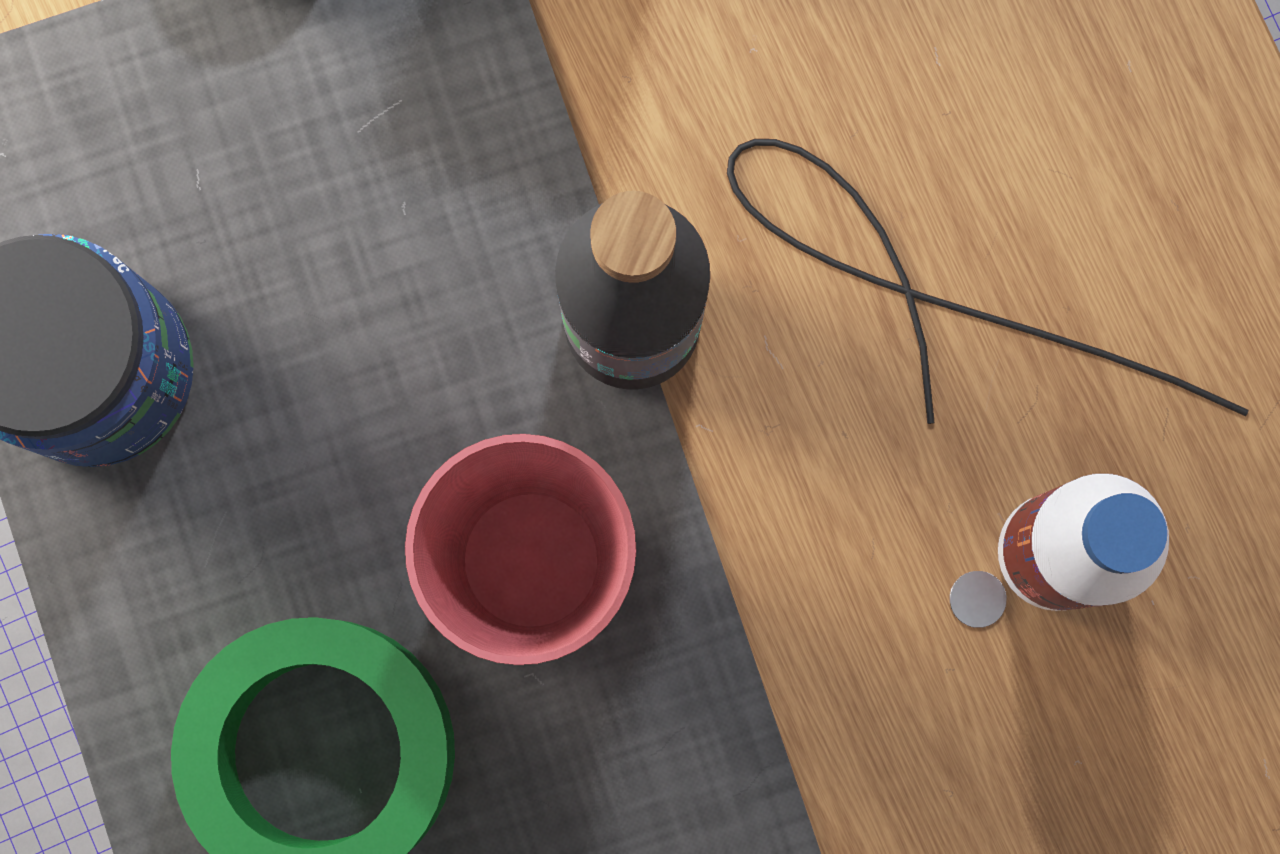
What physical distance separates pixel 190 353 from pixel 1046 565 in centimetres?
38.0

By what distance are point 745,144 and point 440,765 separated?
0.997ft

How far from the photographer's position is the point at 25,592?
77.56 inches

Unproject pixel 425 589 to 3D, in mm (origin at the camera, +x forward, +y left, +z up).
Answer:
(1009, 85, -64)

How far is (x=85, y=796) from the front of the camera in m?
1.96

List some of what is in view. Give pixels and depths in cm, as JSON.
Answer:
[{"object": "jar", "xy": [86, 353], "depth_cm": 100.5}, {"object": "bottle", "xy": [1084, 544], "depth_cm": 96.9}]

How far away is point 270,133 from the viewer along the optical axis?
1131mm

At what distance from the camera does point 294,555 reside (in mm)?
1113

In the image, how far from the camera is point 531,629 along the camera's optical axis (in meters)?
1.09

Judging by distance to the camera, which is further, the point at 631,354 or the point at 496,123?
the point at 496,123

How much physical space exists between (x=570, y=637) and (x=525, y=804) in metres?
0.12

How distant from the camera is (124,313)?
1006 mm

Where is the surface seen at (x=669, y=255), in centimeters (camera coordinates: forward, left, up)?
(89.3, -1.0, 6.0)

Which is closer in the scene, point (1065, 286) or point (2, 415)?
point (2, 415)

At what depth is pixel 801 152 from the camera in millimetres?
1130

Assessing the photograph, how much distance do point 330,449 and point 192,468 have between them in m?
0.06

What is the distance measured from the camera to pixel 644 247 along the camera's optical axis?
2.929ft

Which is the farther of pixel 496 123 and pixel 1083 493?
pixel 496 123
